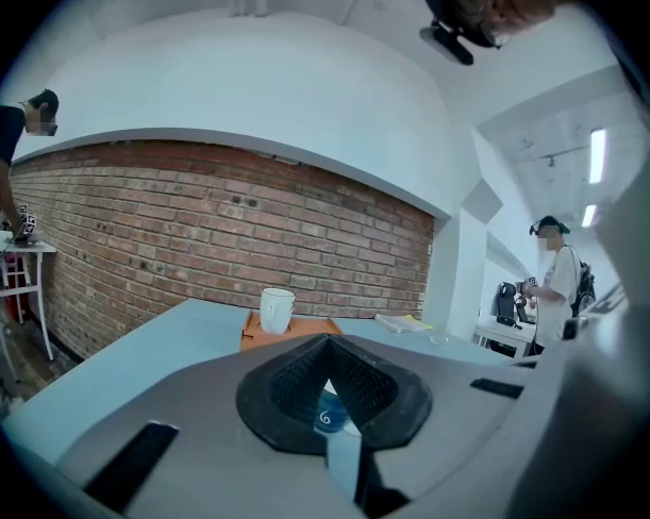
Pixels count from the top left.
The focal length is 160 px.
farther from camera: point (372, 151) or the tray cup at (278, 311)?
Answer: Point (372, 151).
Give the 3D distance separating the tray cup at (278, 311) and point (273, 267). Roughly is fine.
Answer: 356 millimeters.
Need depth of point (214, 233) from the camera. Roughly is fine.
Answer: 574 millimeters.
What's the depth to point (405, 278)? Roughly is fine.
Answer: 859 millimeters.
